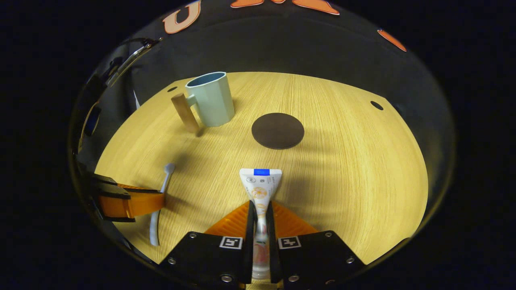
What would you say the width of the dark round coaster is?
1) 8.7 cm
2) 18.5 cm
3) 39.3 cm
1
how far away is the white toothpaste tube from the camera in this shot
1) 29.2 cm
2) 3.1 cm
3) 6.6 cm
4) 13.9 cm
4
How far would I have to move to get from the cup at pixel (211, 98) to the dark round coaster at pixel (277, 130) in a straight line?
1) 12.3 cm
2) 5.7 cm
1
